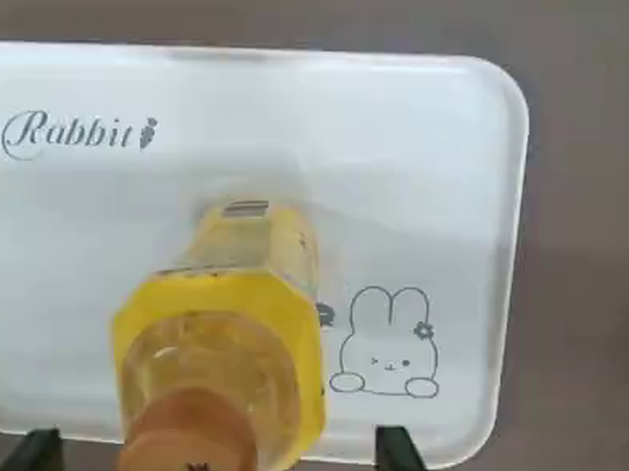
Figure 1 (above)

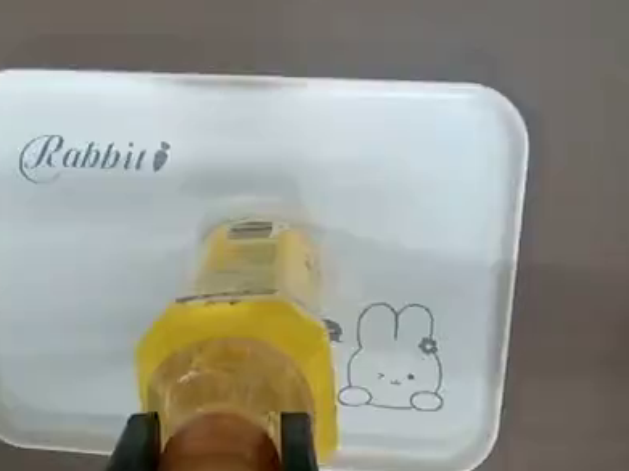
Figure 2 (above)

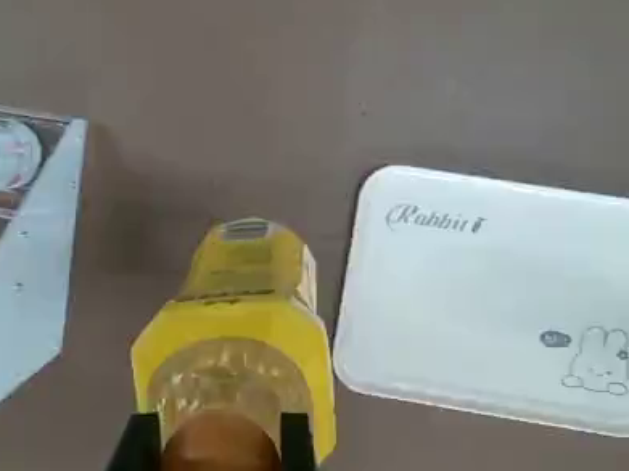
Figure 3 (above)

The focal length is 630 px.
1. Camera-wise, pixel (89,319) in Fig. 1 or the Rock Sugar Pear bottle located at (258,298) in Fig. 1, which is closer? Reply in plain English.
The Rock Sugar Pear bottle located at (258,298) in Fig. 1 sits closer.
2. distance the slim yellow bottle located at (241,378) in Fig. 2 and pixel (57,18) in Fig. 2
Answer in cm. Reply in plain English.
Looks like 25.7 cm.
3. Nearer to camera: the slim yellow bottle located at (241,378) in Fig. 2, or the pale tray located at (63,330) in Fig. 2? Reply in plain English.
The slim yellow bottle is nearer.
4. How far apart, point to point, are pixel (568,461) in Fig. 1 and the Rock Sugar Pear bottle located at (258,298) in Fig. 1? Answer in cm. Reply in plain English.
Just about 27.1 cm.
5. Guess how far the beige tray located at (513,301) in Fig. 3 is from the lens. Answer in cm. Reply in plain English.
Looks like 59.9 cm.
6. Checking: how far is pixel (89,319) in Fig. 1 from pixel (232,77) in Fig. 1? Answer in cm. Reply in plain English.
They're about 15.6 cm apart.
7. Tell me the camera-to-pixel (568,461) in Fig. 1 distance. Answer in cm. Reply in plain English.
Roughly 36.0 cm from the viewpoint.
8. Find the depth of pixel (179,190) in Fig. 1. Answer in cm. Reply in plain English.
Estimated at 33.0 cm.
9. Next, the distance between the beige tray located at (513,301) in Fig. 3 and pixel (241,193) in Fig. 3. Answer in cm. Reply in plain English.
They're about 27.3 cm apart.
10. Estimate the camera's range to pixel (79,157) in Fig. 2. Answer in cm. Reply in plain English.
Close to 33.7 cm.
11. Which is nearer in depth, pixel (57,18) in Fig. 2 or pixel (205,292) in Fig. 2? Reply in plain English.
It looks like pixel (205,292) in Fig. 2 is nearer.
